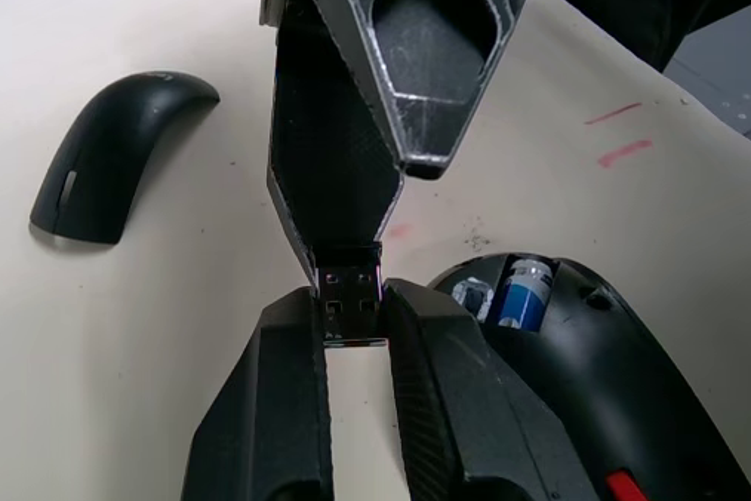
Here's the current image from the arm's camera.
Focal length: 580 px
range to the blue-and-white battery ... 167 millimetres.
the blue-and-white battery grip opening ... 11 millimetres.
